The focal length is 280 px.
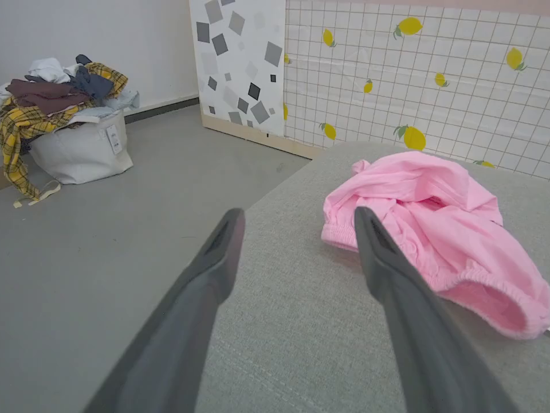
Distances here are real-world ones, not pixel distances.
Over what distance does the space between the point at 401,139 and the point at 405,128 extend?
42 millimetres

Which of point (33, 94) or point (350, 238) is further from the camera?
point (33, 94)

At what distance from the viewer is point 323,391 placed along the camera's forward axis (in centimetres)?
20.6

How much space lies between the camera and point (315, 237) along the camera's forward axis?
32.6 cm

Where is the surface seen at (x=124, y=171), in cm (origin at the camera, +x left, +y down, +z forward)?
(64.4, -15.3, 120.9)

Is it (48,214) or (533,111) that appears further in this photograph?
(48,214)

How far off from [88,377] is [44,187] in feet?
2.903

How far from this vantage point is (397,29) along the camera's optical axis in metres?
0.834

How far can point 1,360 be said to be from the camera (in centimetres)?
59.1

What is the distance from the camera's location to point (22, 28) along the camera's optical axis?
1134 millimetres

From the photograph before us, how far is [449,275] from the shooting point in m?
0.228

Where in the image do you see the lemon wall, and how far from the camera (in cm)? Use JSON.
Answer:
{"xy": [467, 74], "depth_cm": 78.9}

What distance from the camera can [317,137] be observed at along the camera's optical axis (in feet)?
3.890

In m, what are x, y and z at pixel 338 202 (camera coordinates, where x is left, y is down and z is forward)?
(-0.068, -0.005, 0.296)

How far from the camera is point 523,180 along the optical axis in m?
0.416

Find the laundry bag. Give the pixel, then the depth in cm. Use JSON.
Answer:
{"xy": [80, 152], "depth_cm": 104.9}

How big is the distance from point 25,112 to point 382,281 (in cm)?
120.9

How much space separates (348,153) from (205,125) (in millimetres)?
1194

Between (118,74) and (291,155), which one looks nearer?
(118,74)
